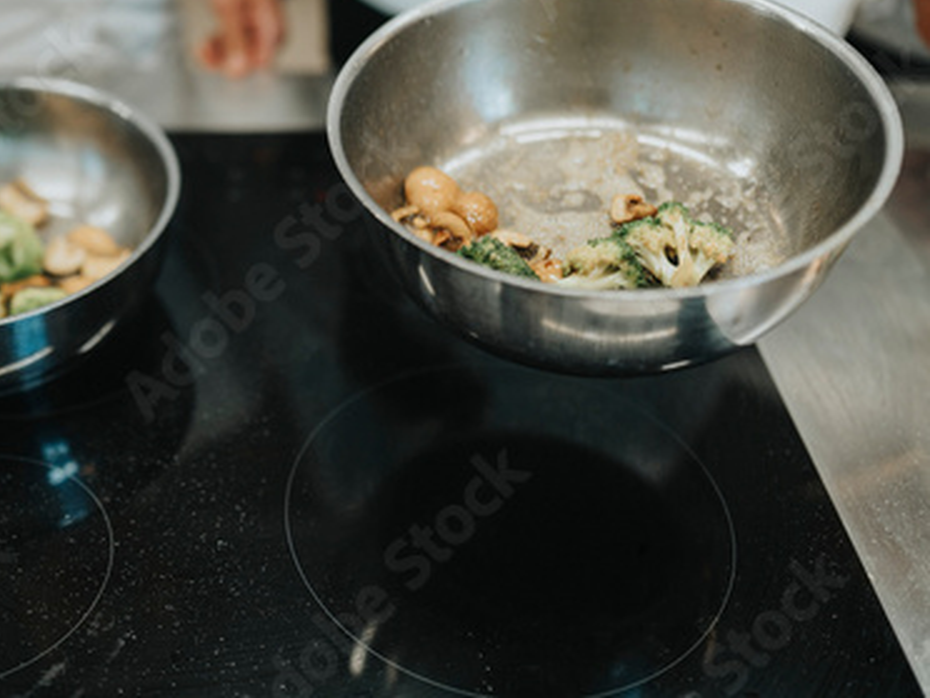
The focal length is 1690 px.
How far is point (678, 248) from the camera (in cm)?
80.6
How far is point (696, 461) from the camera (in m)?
0.852
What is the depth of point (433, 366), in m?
0.907
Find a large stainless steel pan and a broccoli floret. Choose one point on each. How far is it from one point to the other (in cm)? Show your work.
Large stainless steel pan: pixel (608, 131), depth: about 93.1 cm
Broccoli floret: pixel (678, 246), depth: about 80.6 cm
Gap across the image: about 6.7 cm
Depth gap = 93.1 - 80.6 = 12.5 cm
Distance = sqrt(gap across the image^2 + depth gap^2) = sqrt(6.7^2 + 12.5^2) = 14.2 cm
